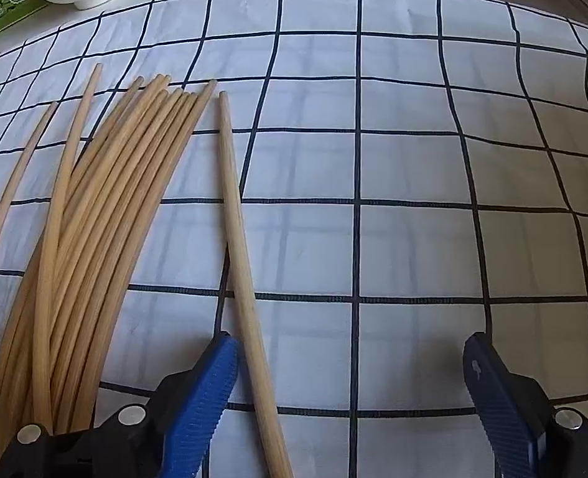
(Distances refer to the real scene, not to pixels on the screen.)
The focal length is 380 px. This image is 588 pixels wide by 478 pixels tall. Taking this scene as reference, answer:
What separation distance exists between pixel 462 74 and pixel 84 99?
213mm

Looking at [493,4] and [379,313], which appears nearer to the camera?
[379,313]

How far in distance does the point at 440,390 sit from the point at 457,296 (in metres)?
0.03

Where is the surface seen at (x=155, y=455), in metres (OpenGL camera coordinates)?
(-0.032, -0.046, -0.070)

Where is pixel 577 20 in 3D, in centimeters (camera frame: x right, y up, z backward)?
(23.3, 19.3, -22.0)

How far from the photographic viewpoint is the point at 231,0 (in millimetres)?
205

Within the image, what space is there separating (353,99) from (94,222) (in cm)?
13.2

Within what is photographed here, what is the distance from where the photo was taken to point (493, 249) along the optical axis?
13.0 centimetres

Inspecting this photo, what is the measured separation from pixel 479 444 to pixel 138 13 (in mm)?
305

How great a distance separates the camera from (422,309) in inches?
4.87

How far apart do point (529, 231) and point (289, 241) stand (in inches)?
3.75

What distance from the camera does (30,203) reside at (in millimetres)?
165

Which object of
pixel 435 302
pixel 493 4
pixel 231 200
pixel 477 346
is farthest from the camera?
pixel 493 4

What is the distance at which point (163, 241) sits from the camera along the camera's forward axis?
0.482 feet

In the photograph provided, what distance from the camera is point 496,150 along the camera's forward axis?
0.15 meters

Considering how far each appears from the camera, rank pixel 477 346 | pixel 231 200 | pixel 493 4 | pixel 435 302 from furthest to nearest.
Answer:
pixel 493 4 > pixel 231 200 > pixel 435 302 > pixel 477 346

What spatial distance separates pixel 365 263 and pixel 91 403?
0.11m

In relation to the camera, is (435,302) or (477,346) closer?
(477,346)

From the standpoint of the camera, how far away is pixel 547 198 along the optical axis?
5.45 inches

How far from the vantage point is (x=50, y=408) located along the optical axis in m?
0.11

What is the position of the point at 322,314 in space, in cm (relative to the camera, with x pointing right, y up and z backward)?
(0.9, -2.5, -12.7)

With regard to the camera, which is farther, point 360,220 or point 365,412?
point 360,220

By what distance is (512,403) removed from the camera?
0.234 feet
